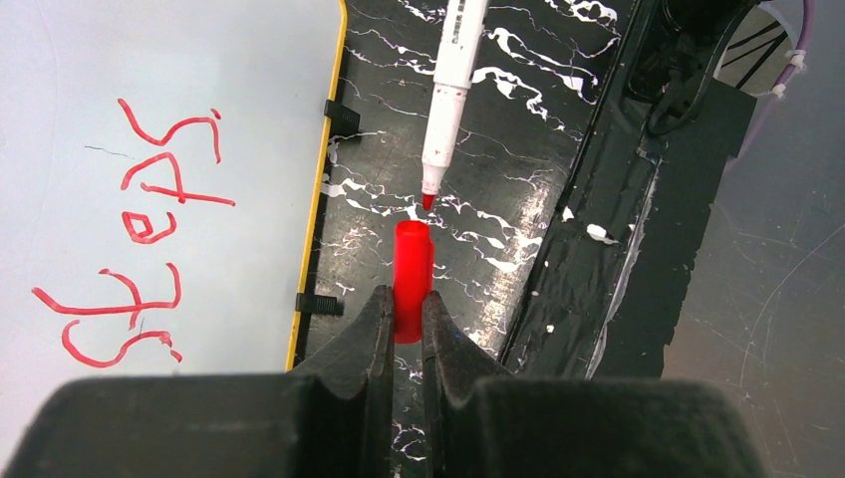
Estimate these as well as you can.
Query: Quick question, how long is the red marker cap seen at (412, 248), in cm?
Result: Approx. 3.8 cm.
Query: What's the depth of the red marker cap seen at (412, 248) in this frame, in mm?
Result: Approx. 132 mm.
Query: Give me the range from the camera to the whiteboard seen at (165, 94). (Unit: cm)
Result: Approx. 23.6 cm.
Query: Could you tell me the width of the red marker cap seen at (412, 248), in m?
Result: Approx. 0.012 m.
